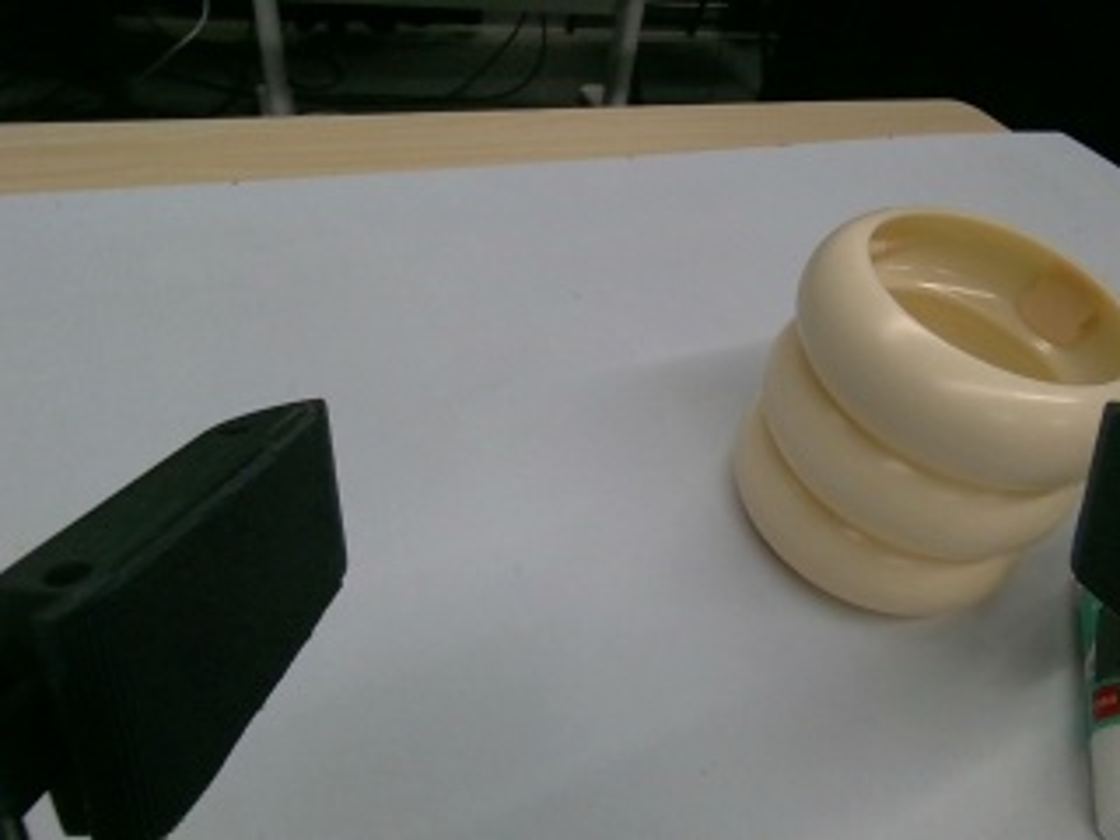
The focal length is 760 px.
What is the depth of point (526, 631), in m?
0.22
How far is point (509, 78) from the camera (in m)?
1.83
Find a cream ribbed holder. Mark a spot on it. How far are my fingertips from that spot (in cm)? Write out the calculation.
Where the fingertips would meet: at (726, 433), depth ≈ 11.2 cm
Cream ribbed holder: at (939, 467), depth ≈ 19.5 cm
Forward = object depth - fingertip depth = 19.5 - 11.2 = 8.3 cm
Right of the fingertips ≈ 6.2 cm
Down from the fingertips ≈ 1.0 cm
Distance = √(forward² + right² + down²) = √(8.3² + 6.2² + 1.0²) = 10.4 cm
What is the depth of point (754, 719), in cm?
21.5
